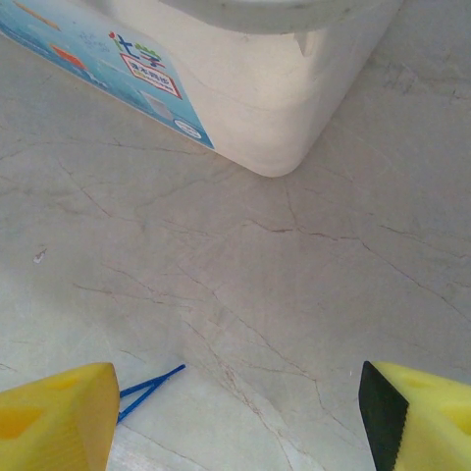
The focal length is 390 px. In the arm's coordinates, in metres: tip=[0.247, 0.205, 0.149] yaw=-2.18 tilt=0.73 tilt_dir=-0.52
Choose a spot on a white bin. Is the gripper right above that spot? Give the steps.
White bin: at (249, 78)
Going straight down, the gripper lands at: (258, 358)
Gap right in the image: about 0.004 m
Gap up in the image: about 0.093 m
Image right, in the arm's axes = (cos(yaw), sin(yaw)) = (cos(-2.18), sin(-2.18)) = (-0.572, -0.820)
Image up, in the arm's axes = (-sin(yaw), cos(yaw)) = (0.820, -0.572)
Move = gap right * image right + gap up * image up = 0.004 * (-0.572, -0.820) + 0.093 * (0.820, -0.572) = (0.074, -0.056) m
Goal = tip + move = (0.247, 0.205) + (0.074, -0.056) = (0.321, 0.149) m
Length of the move = sqrt(0.074^2 + (-0.056)^2) = 0.093 m
Lined up (within 0.02 m)? 0.093 >= 0.02, so no
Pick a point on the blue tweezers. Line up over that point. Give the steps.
Blue tweezers: at (153, 383)
Going straight down, the gripper lands at: (258, 358)
Gap right in the image: about -0.062 m
Gap up in the image: about -0.014 m
Image right, in the arm's axes = (cos(yaw), sin(yaw)) = (cos(-2.18), sin(-2.18)) = (-0.572, -0.820)
Image up, in the arm's axes = (-sin(yaw), cos(yaw)) = (0.820, -0.572)
Move = gap right * image right + gap up * image up = -0.062 * (-0.572, -0.820) + (-0.014) * (0.820, -0.572) = (0.024, 0.059) m
Goal = tip + move = (0.247, 0.205) + (0.024, 0.059) = (0.271, 0.264) m
Length of the move = sqrt(0.024^2 + 0.059^2) = 0.064 m
Lined up to begin with (within 0.02 m)? 0.064 >= 0.02, so no
